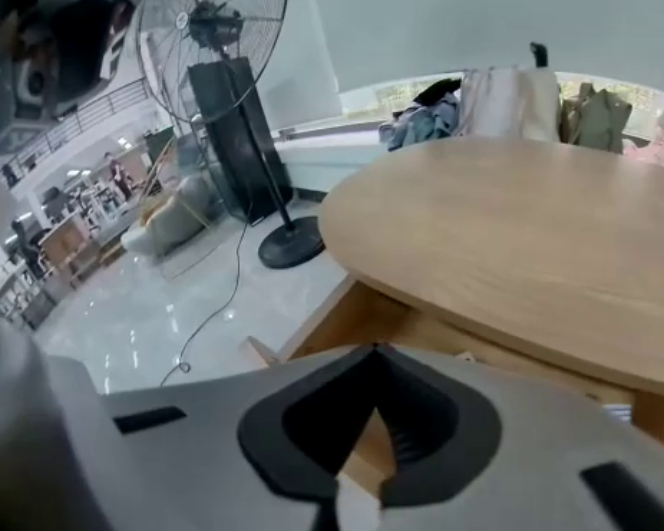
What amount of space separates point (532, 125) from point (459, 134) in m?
0.260

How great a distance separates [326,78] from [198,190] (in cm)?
135.8

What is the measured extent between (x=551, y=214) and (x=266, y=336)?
2.698 ft

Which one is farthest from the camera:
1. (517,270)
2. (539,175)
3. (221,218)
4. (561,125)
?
(221,218)

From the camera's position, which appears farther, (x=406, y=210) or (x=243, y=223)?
(x=243, y=223)

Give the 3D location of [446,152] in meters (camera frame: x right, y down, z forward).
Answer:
(0.227, -0.228, 0.358)

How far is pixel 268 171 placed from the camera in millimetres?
928

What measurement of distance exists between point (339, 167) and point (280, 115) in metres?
0.823

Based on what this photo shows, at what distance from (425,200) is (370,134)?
974 millimetres

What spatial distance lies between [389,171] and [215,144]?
1271 mm

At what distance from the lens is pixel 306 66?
97.9cm

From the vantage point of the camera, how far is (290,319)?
790mm

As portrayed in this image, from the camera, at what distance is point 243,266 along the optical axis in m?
1.147

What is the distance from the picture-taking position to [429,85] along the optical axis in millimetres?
694

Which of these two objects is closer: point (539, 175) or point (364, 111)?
point (539, 175)

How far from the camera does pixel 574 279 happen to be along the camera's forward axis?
99 millimetres

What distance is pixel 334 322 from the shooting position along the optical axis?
0.239m

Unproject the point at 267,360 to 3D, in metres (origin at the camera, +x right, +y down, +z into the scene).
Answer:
(-0.060, 0.086, 0.193)

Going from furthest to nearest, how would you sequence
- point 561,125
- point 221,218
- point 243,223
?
point 221,218
point 243,223
point 561,125

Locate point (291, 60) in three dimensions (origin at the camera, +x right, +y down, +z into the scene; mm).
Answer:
(-312, -1239, 1007)

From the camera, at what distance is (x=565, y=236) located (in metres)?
0.124

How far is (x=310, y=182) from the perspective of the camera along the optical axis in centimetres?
138.2

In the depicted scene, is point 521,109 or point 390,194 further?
point 521,109
